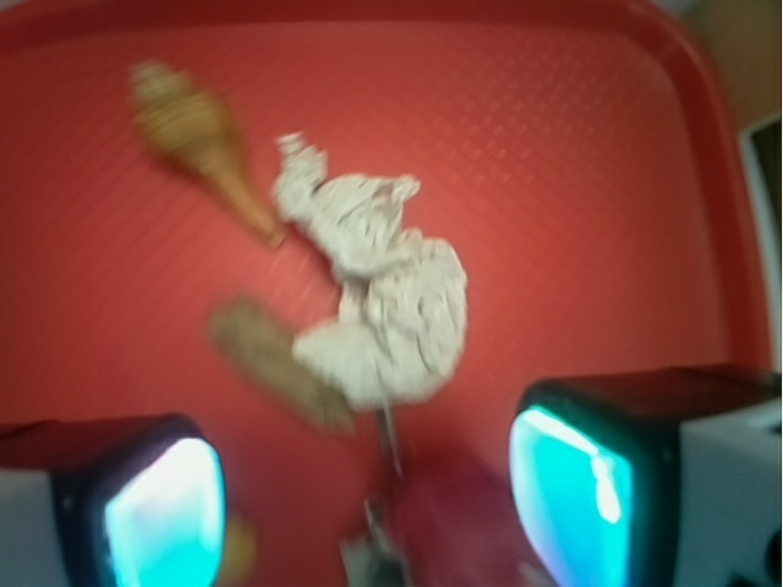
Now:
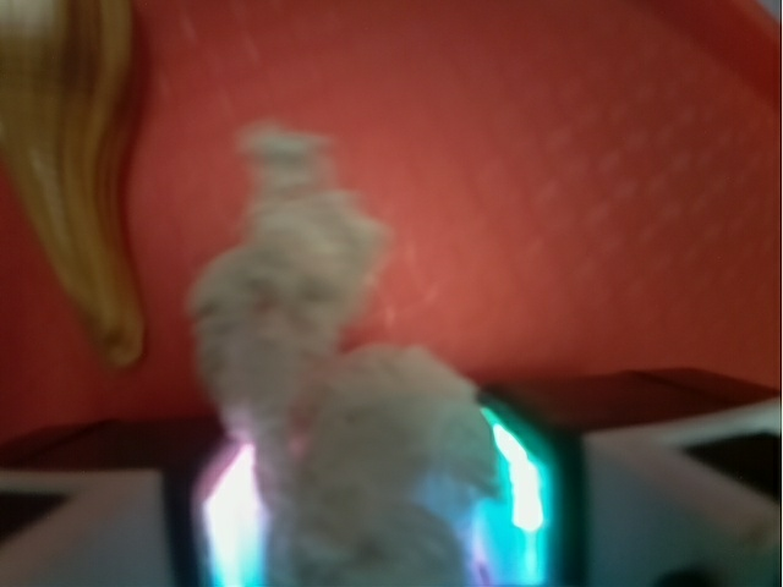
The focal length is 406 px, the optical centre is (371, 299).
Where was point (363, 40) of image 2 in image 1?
[315, 90]
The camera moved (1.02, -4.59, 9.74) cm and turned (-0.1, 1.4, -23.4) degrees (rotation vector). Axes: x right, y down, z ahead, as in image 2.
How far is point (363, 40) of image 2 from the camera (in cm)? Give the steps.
In image 1: (315, 90)
Lens distortion: too large to triangulate
Depth by eye ≈ 6.5 cm
